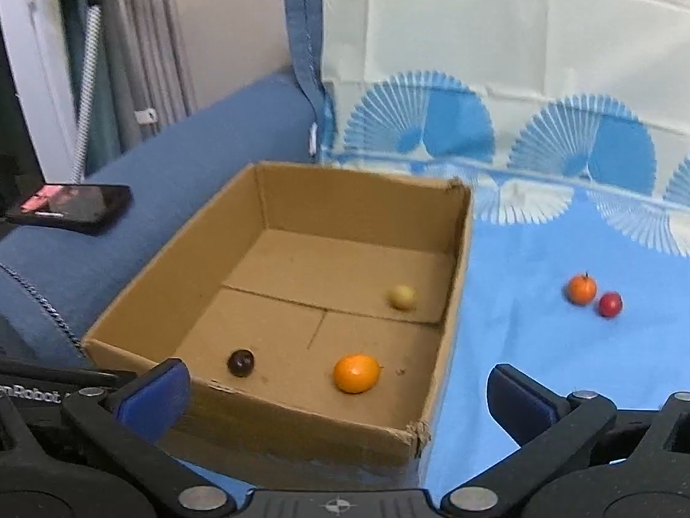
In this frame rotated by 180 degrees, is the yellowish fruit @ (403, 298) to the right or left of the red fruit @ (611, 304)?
right
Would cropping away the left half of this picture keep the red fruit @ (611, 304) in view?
yes
